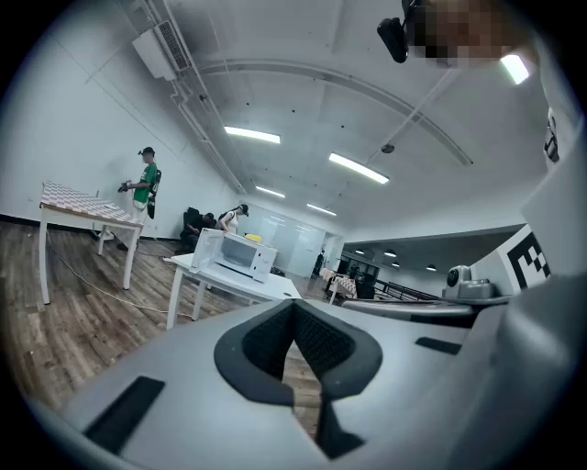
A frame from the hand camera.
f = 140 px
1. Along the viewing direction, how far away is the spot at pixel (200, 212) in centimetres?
Approximately 415 centimeters
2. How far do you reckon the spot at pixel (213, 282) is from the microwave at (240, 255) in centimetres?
Approximately 49 centimeters
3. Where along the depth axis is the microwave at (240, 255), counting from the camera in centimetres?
Approximately 122 centimeters
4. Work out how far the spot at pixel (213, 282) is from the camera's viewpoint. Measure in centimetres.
Approximately 73 centimeters
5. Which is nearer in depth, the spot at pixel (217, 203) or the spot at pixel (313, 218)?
The spot at pixel (217, 203)
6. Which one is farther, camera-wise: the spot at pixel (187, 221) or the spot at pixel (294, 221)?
The spot at pixel (294, 221)
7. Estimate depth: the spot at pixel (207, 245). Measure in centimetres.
Approximately 71 centimeters
